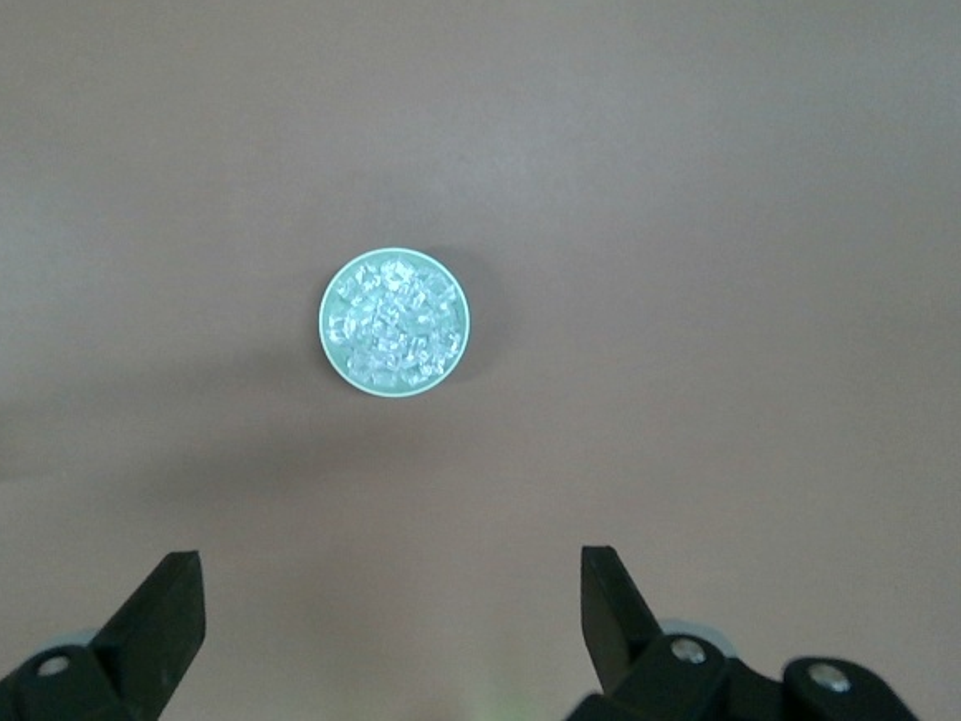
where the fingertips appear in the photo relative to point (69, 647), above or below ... above
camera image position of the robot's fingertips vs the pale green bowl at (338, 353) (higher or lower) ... lower
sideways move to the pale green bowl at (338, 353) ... left by 7 centimetres
